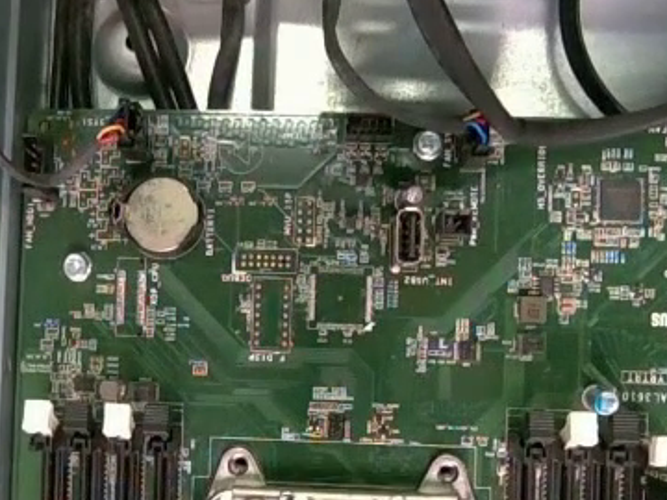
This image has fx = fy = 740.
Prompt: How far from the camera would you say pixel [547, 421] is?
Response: Approx. 19.0 cm.

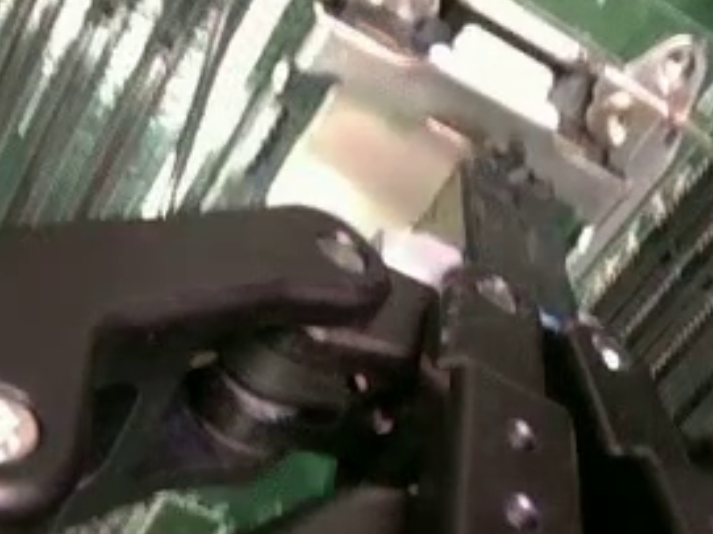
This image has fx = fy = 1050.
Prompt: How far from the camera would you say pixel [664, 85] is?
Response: Approx. 17.3 cm.

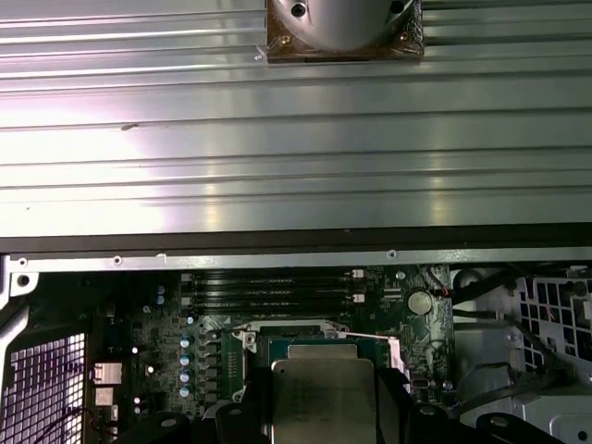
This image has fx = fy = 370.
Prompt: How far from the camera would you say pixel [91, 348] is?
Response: Approx. 29.8 cm.

